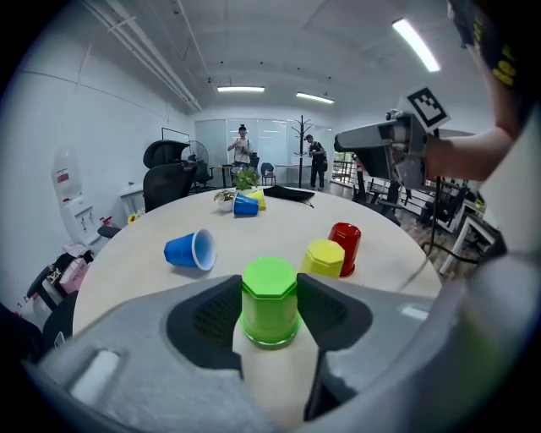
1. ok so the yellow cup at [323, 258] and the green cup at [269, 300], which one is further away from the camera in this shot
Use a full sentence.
Between the yellow cup at [323, 258] and the green cup at [269, 300], the more distant from the lens is the yellow cup.
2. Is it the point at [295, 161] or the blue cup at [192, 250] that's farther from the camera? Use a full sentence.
Between the blue cup at [192, 250] and the point at [295, 161], the one that lies farther from the camera is the point at [295, 161].
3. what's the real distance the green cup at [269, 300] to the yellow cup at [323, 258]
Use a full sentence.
The distance from the green cup at [269, 300] to the yellow cup at [323, 258] is 8.1cm.
